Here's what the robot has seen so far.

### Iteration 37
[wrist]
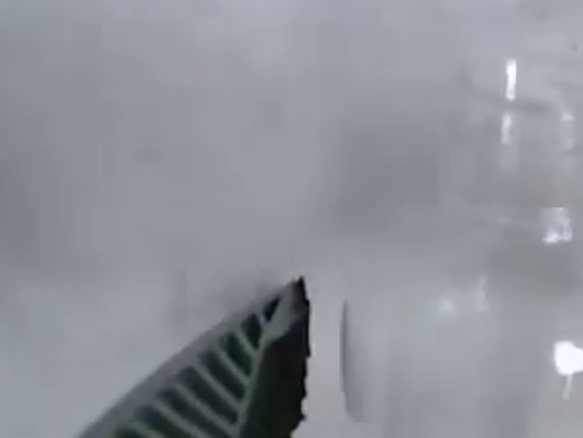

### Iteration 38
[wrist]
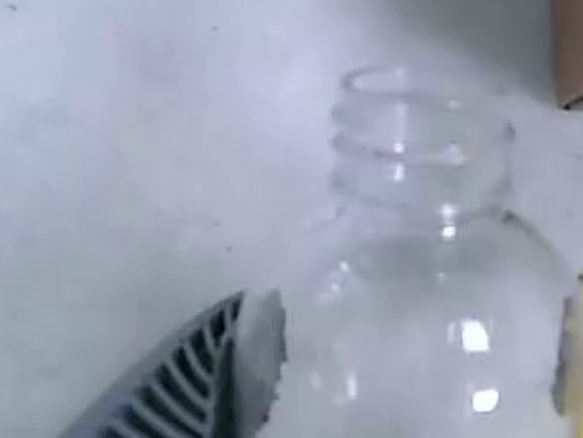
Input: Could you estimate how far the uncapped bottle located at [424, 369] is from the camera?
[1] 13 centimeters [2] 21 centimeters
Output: [1] 13 centimeters
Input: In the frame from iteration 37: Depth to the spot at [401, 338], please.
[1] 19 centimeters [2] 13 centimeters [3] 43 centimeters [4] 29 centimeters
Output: [2] 13 centimeters
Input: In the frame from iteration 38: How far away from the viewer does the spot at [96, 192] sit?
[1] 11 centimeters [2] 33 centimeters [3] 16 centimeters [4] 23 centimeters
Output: [3] 16 centimeters
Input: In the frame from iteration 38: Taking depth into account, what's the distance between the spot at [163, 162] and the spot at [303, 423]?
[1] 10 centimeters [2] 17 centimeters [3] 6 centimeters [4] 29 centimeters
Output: [3] 6 centimeters
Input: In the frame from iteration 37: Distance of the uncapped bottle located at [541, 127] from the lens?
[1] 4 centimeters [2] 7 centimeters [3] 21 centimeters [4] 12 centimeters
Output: [4] 12 centimeters
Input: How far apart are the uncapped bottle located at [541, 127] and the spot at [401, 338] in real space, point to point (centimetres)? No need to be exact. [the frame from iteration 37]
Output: 4 centimeters.
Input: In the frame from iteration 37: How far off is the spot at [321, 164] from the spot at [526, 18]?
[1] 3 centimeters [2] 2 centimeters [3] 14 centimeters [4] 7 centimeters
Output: [1] 3 centimeters
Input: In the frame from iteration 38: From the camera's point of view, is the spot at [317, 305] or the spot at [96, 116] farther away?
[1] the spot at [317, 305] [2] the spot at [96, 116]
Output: [2] the spot at [96, 116]
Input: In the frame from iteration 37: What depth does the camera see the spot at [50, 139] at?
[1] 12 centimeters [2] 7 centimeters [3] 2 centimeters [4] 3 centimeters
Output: [1] 12 centimeters
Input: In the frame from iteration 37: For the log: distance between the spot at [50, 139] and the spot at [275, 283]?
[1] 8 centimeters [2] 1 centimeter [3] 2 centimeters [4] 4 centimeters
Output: [4] 4 centimeters
